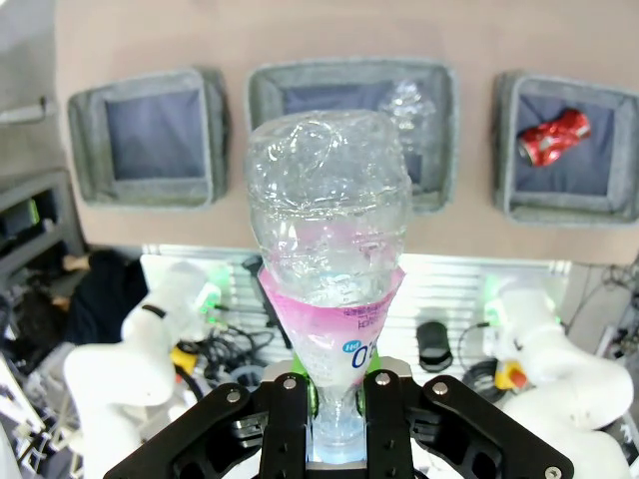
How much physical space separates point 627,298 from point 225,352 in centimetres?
200.8

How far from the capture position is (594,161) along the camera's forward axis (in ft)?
1.601

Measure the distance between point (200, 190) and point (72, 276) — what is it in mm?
1546

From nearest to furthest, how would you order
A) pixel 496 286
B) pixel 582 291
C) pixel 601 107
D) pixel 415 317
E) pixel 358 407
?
pixel 358 407
pixel 601 107
pixel 496 286
pixel 415 317
pixel 582 291

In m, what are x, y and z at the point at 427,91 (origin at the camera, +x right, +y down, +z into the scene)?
(0.163, -0.233, 0.492)

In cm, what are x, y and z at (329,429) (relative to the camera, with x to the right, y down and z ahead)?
(0.4, 6.2, 11.6)

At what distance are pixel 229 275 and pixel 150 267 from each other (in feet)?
0.757

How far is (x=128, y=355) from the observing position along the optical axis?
0.575 metres

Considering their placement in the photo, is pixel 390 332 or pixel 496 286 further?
pixel 390 332

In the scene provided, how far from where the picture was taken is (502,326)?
28.17 inches

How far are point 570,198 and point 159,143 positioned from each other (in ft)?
2.390

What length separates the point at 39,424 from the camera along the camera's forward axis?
1483 mm

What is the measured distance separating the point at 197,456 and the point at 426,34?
22.45 inches

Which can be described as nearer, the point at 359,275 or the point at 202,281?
the point at 359,275

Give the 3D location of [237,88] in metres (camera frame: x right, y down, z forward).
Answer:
(-0.129, -0.258, 0.541)

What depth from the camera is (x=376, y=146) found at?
87mm

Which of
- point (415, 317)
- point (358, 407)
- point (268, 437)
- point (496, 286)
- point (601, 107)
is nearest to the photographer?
point (268, 437)

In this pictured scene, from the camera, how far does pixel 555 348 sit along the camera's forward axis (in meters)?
0.556

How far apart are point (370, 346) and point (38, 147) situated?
2259mm

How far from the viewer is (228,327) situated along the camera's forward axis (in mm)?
871

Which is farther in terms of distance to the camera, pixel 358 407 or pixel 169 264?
pixel 169 264

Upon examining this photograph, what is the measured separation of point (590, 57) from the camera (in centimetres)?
42.0

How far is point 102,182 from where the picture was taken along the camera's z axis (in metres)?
0.628
